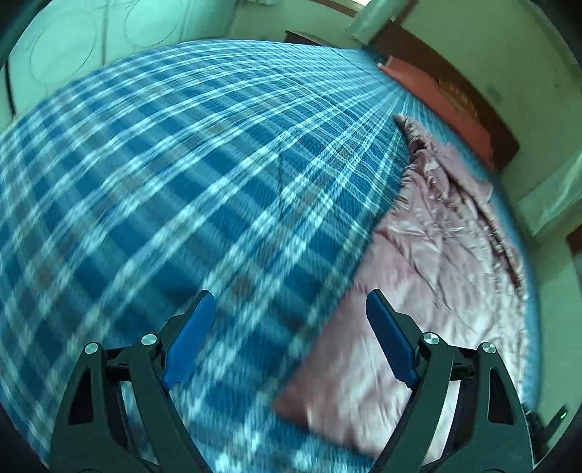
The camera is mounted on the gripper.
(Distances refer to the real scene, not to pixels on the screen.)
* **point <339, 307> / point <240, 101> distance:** 9.1 in
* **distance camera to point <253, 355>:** 4.5 in
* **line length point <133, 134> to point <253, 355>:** 7.8 in
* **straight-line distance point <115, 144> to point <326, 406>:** 9.8 in
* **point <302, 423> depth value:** 3.9 in
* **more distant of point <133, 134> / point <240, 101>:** Point <240, 101>
